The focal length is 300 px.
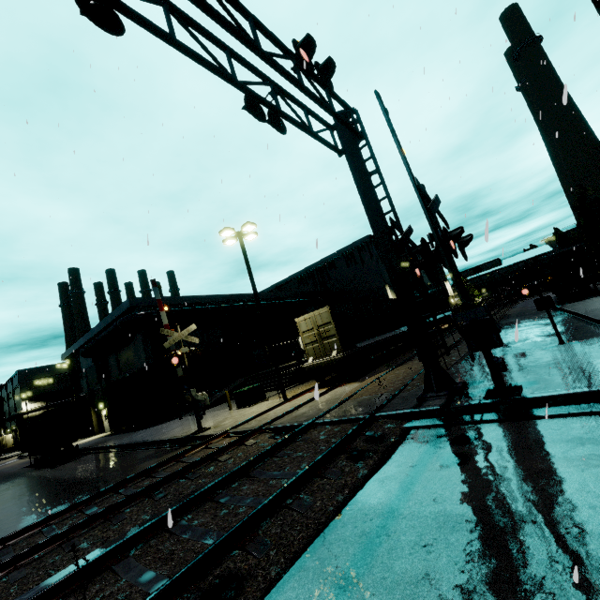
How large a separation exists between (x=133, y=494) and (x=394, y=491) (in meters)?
6.22

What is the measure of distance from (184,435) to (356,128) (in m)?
14.6

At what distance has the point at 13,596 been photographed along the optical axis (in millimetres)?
4812

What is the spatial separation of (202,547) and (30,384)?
77416 mm

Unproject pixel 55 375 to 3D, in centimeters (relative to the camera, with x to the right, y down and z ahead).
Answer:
(-5141, 1589, 6316)

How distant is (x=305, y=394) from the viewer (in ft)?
52.1

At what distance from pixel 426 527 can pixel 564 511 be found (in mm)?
1438

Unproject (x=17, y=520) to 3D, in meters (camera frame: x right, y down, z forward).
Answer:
(-8.77, 6.85, 9.30)

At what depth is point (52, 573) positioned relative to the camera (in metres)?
5.20

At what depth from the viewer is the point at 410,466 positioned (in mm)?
5168

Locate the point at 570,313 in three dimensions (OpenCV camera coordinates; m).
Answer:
(15.74, 0.79, 17.45)

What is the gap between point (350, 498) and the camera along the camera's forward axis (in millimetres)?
4711

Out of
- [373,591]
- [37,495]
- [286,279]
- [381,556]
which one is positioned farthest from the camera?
[286,279]

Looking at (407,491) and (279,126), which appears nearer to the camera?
(407,491)

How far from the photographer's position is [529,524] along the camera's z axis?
3141 mm

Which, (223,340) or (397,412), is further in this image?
(223,340)

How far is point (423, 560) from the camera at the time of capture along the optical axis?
310 cm

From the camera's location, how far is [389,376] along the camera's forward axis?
12.9m

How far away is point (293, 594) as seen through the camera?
3158 millimetres

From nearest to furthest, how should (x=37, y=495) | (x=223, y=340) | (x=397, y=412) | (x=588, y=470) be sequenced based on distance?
(x=588, y=470) → (x=397, y=412) → (x=37, y=495) → (x=223, y=340)

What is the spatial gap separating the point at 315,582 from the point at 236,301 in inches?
1282

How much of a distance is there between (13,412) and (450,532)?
9083 cm

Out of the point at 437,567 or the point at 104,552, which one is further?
the point at 104,552
